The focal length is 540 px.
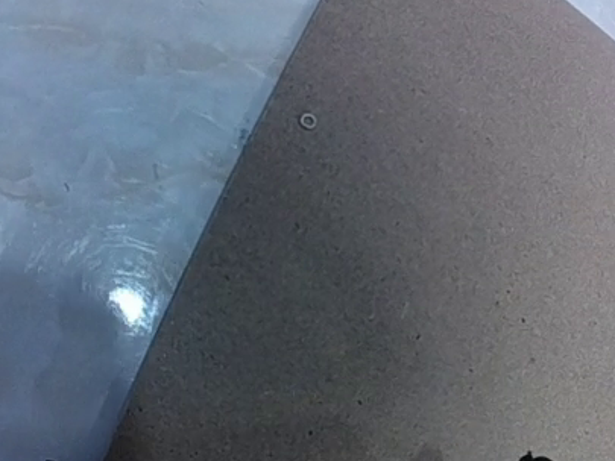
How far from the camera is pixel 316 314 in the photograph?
0.12 metres

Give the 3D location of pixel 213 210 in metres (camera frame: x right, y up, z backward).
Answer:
(-0.021, 0.005, -0.120)

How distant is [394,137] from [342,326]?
5.2 centimetres

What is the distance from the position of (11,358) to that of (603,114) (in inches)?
8.27

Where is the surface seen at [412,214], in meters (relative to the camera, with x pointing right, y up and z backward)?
(0.027, 0.004, -0.137)

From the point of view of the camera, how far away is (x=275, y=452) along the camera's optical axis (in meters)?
0.11

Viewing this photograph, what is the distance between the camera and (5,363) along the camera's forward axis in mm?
96

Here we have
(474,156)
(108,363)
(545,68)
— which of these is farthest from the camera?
(545,68)

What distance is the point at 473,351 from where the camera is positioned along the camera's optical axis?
13.6 centimetres

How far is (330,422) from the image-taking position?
0.12m

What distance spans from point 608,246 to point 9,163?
0.18 metres

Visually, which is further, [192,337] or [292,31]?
[292,31]

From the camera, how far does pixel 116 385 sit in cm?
10.4

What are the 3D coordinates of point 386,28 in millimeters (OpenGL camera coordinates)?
(23, 59, -149)

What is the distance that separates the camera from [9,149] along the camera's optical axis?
0.342 feet

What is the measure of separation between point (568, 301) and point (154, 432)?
0.13 metres

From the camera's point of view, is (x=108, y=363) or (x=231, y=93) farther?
(x=231, y=93)

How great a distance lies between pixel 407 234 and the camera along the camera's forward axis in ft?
0.44

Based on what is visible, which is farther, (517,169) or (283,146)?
(517,169)

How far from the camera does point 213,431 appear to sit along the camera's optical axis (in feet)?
0.35

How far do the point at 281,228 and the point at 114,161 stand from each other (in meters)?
0.04

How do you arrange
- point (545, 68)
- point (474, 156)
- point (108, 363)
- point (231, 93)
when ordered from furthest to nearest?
point (545, 68), point (474, 156), point (231, 93), point (108, 363)

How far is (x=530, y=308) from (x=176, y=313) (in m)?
0.10
